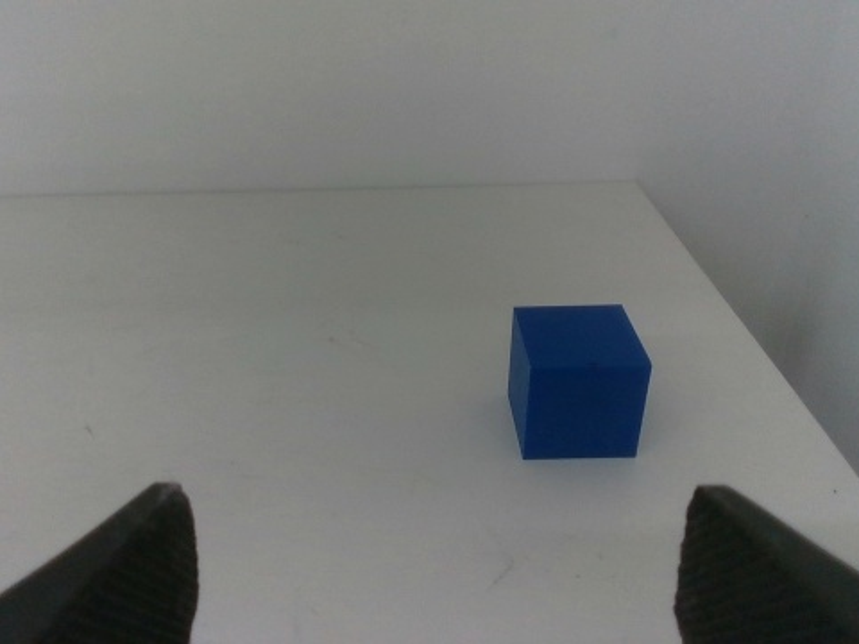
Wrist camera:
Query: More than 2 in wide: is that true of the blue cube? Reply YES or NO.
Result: YES
